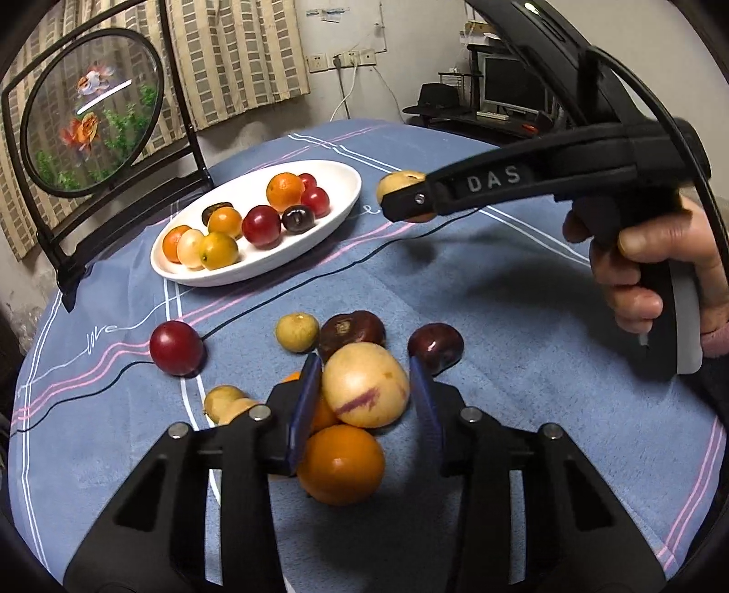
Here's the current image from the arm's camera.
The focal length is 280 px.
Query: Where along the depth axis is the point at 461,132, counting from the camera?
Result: It's roughly 1.022 metres from the lens.
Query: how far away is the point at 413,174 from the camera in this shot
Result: The depth is 0.178 metres.
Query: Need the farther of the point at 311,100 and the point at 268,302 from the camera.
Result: The point at 311,100, I'd say.
